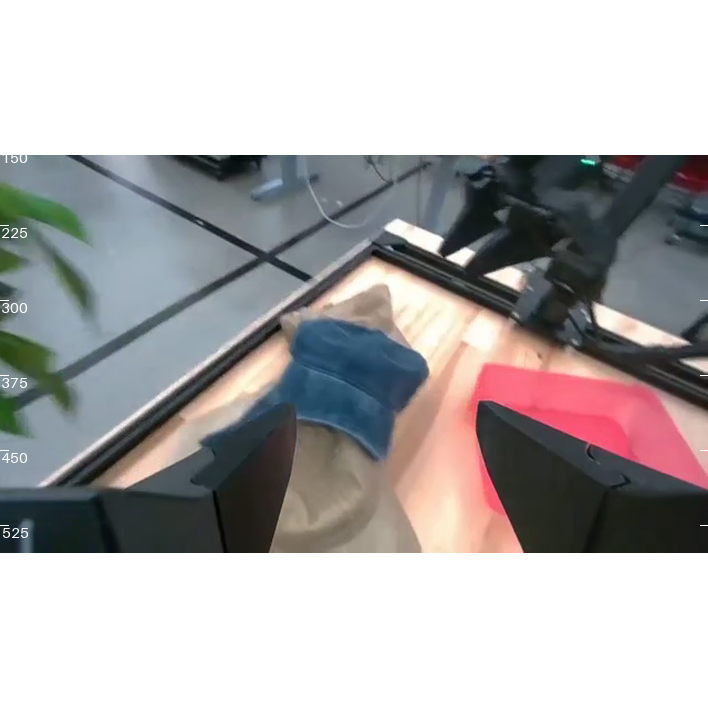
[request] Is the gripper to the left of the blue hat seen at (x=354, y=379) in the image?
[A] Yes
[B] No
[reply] B
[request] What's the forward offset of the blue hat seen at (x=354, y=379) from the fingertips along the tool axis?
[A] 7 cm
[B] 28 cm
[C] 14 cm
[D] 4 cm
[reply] B
